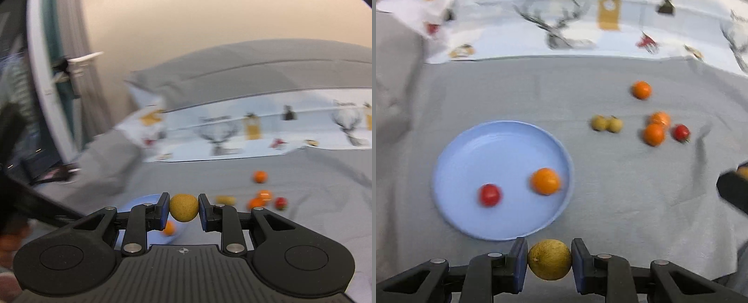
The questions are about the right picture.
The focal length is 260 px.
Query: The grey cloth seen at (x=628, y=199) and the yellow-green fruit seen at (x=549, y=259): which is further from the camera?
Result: the grey cloth
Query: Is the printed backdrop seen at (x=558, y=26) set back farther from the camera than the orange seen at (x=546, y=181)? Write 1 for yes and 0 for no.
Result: 1
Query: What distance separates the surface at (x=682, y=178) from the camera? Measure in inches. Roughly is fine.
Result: 16 in
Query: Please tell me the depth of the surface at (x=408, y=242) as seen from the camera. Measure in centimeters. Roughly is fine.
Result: 30 cm
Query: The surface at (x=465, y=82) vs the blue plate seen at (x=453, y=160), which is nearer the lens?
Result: the blue plate seen at (x=453, y=160)
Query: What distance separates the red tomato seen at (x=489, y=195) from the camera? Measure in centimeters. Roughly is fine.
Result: 33 cm
